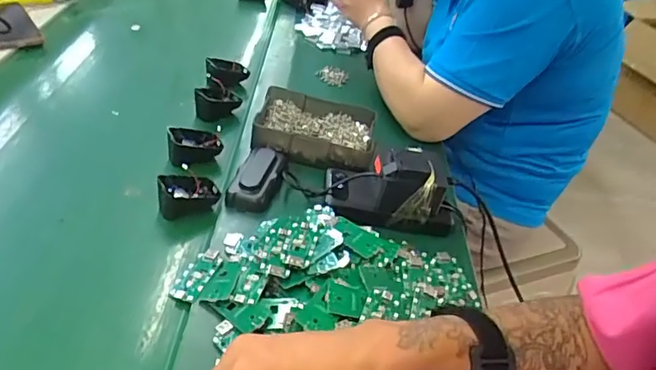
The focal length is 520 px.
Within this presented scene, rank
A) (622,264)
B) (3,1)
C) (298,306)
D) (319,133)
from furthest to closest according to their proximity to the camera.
(622,264)
(3,1)
(319,133)
(298,306)

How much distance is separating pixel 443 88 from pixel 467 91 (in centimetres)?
3.5

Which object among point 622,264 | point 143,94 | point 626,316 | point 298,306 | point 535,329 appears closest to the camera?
point 626,316

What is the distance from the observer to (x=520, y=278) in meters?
0.958

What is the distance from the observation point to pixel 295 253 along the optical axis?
0.515 meters

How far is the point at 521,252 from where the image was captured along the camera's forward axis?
983 millimetres

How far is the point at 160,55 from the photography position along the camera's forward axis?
3.824ft

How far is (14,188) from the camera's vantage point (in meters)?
0.566

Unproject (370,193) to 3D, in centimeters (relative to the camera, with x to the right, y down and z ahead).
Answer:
(4.9, 1.0, 60.3)

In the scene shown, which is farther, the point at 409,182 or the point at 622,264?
the point at 622,264

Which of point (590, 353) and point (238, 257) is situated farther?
point (238, 257)

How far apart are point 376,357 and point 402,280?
23.0 centimetres

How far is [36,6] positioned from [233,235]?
0.765 meters

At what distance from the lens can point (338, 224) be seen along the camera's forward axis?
56.0 cm

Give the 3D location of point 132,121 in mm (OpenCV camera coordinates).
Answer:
(-479, -154, 1246)

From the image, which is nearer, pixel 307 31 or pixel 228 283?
pixel 228 283

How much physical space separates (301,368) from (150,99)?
106.6 cm

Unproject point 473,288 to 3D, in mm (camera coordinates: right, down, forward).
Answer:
(154, 110, 563)

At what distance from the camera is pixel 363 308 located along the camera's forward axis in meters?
0.479

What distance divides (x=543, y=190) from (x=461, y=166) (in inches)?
5.49

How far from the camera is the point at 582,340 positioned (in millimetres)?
378

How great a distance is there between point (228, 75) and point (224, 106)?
0.102 meters

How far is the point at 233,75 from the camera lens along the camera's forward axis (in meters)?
0.826
